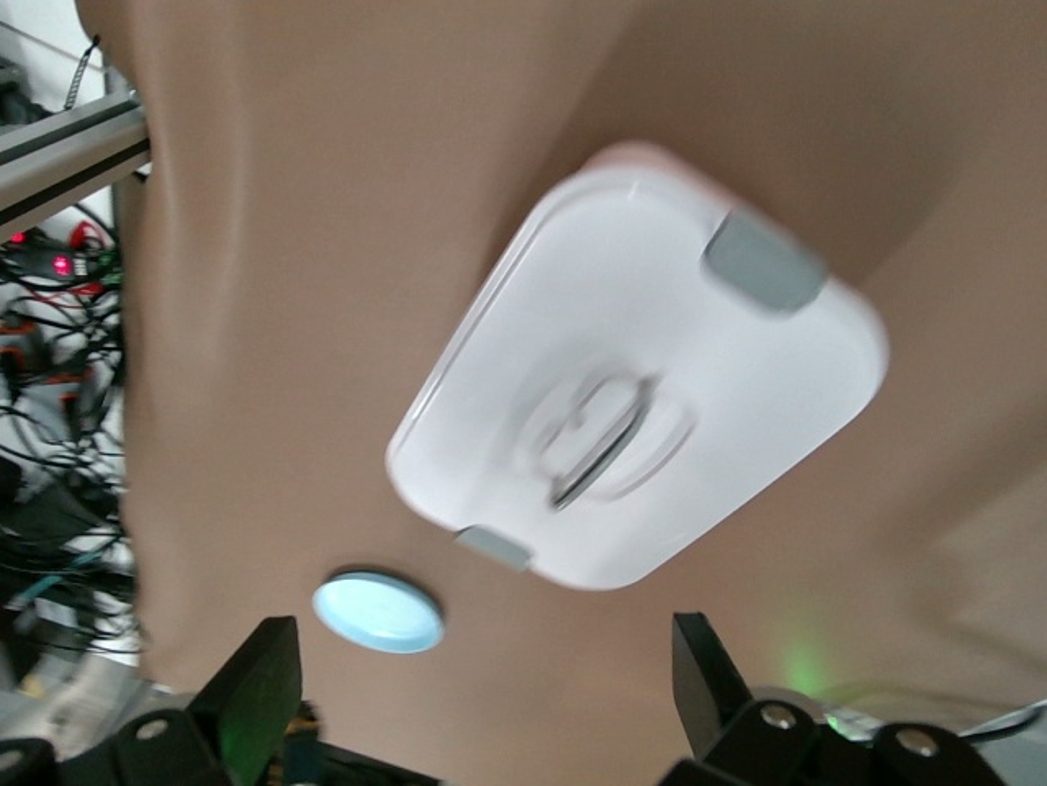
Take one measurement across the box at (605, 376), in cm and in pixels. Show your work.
Actual size ≈ 23.8 cm
Edges: (479, 292), (768, 484)
Size in pixels = √((768 - 479)² + (484 - 292)²) = 347 px
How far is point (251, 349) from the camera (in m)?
0.642
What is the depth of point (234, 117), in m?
0.491
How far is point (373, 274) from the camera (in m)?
0.562
